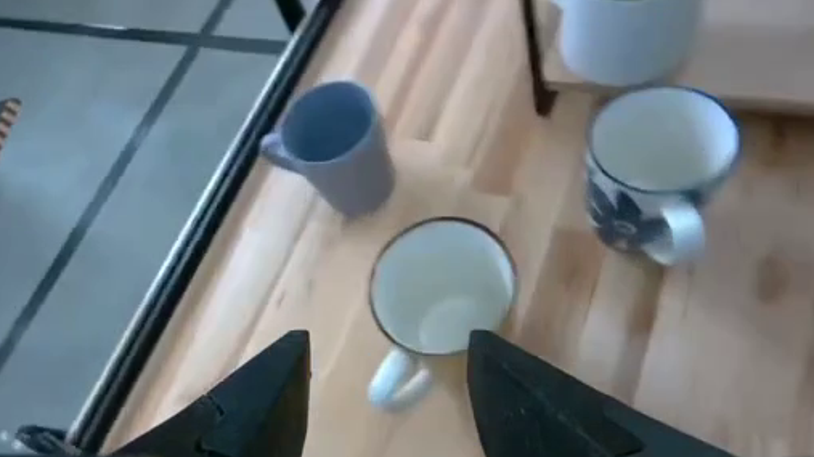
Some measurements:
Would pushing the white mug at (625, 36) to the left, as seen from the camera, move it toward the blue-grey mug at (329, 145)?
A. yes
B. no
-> A
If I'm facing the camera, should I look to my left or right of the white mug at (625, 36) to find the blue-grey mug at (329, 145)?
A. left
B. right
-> B
